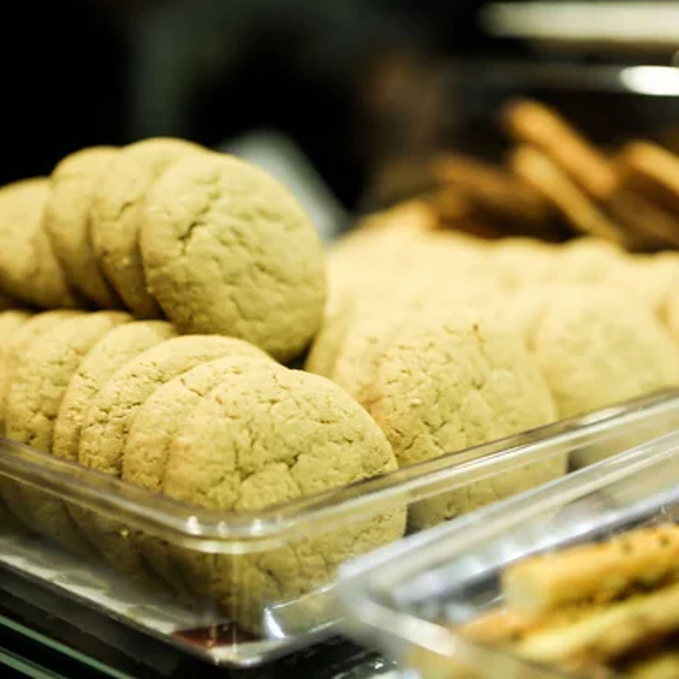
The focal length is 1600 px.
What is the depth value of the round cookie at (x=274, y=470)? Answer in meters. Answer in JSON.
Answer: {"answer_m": 0.475}
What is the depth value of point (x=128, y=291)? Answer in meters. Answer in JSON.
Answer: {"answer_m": 0.572}
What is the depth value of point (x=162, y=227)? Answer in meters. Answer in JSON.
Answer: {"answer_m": 0.555}
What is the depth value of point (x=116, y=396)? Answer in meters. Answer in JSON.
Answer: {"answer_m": 0.511}
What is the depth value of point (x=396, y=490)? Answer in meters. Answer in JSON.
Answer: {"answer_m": 0.462}
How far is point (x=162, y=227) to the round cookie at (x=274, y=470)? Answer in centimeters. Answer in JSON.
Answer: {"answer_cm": 12.0}
